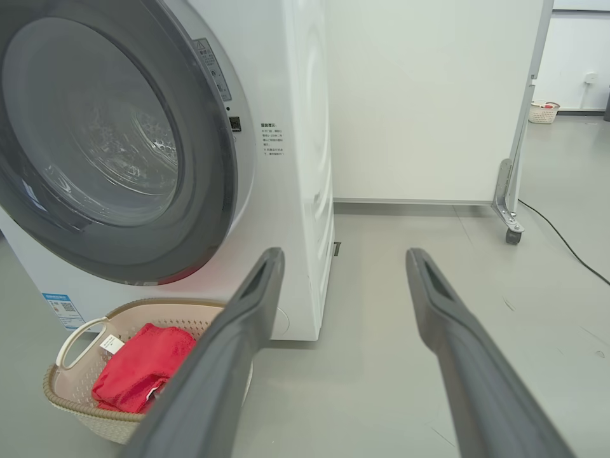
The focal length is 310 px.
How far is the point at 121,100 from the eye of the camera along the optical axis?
48.9 cm

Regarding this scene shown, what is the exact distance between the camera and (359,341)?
0.639 meters

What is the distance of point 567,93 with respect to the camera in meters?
2.856

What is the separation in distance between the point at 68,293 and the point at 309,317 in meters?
0.475

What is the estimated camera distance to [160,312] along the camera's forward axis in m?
0.593

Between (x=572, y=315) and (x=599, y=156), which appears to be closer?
(x=572, y=315)

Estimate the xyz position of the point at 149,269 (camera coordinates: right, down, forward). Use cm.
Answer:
(-23.6, 6.2, 48.5)

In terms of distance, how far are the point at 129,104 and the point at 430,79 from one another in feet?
2.558

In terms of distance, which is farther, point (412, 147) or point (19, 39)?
point (412, 147)

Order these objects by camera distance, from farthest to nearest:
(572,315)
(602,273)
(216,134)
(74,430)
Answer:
1. (602,273)
2. (572,315)
3. (74,430)
4. (216,134)

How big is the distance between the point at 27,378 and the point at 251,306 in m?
0.813

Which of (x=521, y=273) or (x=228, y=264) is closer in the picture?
(x=228, y=264)

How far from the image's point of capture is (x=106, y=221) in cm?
51.4

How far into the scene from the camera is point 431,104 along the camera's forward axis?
0.925 m

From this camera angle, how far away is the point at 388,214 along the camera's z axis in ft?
3.923

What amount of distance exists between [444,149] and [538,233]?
42.5 centimetres

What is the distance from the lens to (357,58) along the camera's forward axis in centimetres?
91.1

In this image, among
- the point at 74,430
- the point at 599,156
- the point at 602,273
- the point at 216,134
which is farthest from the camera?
the point at 599,156

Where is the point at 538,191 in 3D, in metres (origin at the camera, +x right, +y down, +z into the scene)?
(1.008, -0.165, 1.261)

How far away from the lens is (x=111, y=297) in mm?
615

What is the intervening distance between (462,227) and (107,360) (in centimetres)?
104.7

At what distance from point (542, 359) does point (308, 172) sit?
578 millimetres

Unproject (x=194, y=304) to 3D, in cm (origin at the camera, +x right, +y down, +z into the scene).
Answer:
(-20.3, 13.9, 57.9)
